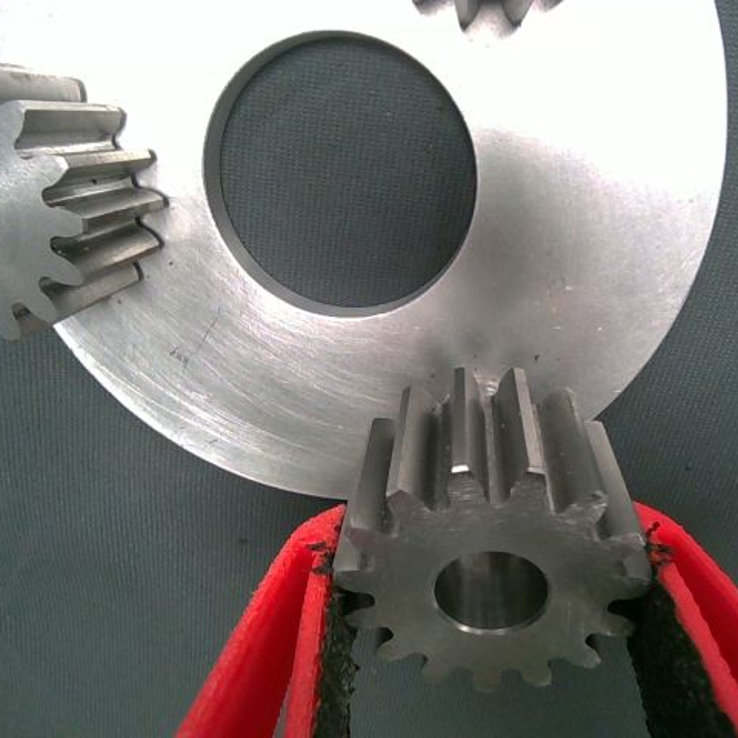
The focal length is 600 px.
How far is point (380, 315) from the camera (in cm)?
12.0
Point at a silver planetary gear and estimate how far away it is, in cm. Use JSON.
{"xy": [491, 538], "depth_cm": 7.4}
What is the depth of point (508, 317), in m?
0.118
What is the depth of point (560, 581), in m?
0.077
